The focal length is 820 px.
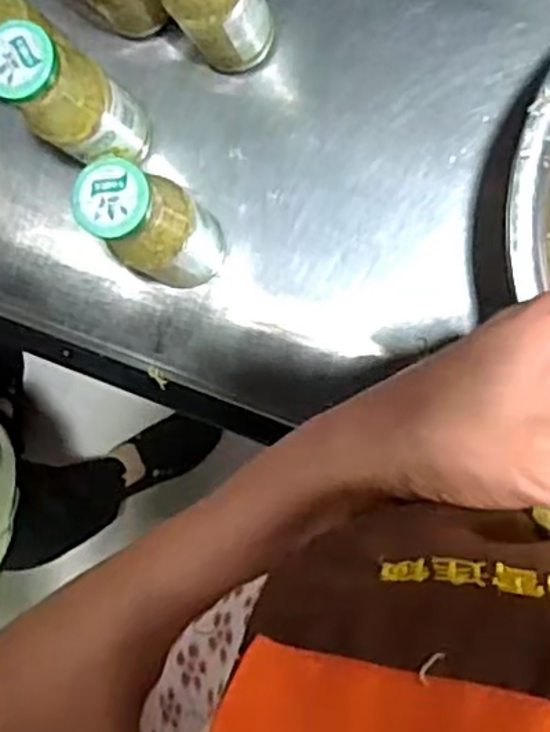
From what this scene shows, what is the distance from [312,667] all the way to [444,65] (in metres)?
0.554

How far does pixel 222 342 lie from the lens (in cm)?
66.1

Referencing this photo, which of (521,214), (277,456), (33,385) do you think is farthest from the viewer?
(33,385)

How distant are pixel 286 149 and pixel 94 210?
20.9 cm

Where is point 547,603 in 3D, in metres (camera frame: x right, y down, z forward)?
(0.061, 0.053, 0.182)

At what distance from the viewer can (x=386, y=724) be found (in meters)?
0.155

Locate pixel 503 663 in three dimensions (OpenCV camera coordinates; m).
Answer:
(0.047, 0.061, 0.164)

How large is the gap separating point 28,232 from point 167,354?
0.526 feet

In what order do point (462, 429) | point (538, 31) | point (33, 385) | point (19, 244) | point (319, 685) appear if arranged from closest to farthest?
1. point (319, 685)
2. point (462, 429)
3. point (538, 31)
4. point (19, 244)
5. point (33, 385)

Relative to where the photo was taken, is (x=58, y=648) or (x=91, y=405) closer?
(x=58, y=648)

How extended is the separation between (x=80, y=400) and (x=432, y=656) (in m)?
1.433

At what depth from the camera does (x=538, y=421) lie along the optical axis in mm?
252

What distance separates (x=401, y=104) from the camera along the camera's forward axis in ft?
2.074

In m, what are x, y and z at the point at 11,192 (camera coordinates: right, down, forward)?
(-0.222, -0.146, 0.695)

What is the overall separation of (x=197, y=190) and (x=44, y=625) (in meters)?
0.441

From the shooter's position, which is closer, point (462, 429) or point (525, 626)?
point (525, 626)

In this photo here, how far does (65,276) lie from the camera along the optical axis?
684mm

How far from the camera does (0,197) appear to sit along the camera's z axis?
0.697 m

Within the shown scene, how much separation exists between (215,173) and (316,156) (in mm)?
83

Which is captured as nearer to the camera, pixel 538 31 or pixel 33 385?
pixel 538 31

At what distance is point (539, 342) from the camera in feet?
0.854

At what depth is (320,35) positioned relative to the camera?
641mm

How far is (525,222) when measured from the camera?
1.646 ft
